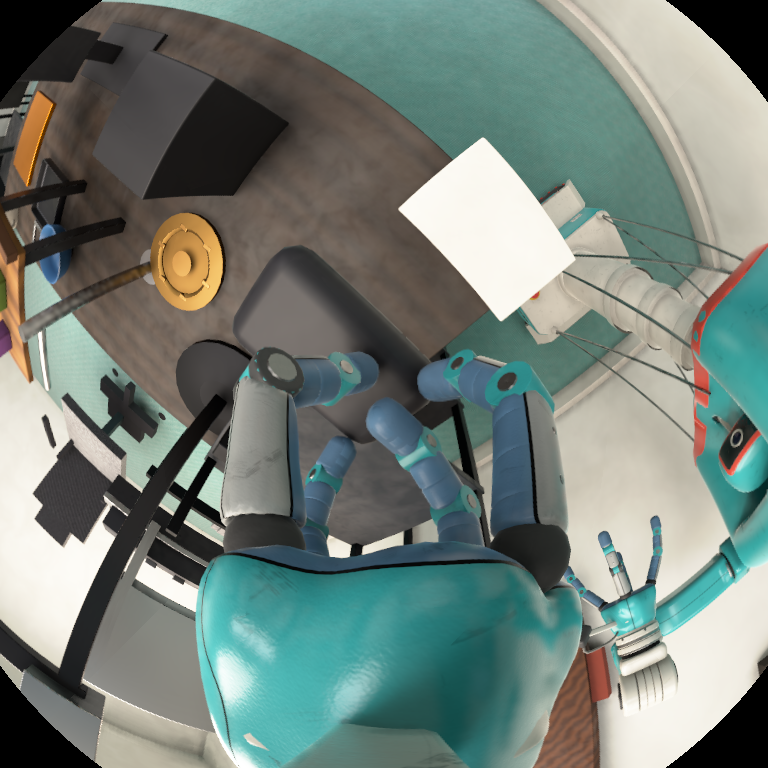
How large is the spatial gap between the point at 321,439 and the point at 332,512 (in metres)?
0.212

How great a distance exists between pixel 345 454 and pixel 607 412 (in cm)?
130.8

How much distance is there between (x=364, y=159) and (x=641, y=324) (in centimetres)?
58.9

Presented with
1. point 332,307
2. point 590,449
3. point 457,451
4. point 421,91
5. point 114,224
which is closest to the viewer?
point 332,307

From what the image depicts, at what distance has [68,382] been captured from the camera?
1500mm

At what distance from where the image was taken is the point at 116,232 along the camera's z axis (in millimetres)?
254

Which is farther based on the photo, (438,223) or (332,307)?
(438,223)

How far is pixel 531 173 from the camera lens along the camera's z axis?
29.51 inches

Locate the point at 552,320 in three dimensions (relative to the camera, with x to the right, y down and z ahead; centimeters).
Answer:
(55.8, -21.0, 82.4)

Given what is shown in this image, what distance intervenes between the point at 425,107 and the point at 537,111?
424 mm

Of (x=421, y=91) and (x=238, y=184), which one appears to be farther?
(x=421, y=91)

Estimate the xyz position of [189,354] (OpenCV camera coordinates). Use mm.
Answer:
(-299, -45, 370)

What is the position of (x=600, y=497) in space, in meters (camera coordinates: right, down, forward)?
(0.807, 0.423, 0.798)

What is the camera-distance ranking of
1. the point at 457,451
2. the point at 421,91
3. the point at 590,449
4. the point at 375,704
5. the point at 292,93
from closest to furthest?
the point at 375,704 → the point at 292,93 → the point at 421,91 → the point at 590,449 → the point at 457,451

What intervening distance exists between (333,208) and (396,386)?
250mm

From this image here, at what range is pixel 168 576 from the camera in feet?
6.194

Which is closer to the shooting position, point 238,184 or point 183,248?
point 238,184

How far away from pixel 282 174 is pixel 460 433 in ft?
1.869

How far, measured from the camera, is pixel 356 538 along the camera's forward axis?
599 millimetres

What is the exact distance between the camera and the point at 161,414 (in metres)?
1.535

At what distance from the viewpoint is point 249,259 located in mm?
304

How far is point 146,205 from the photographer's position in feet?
0.826

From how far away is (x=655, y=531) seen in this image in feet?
0.721
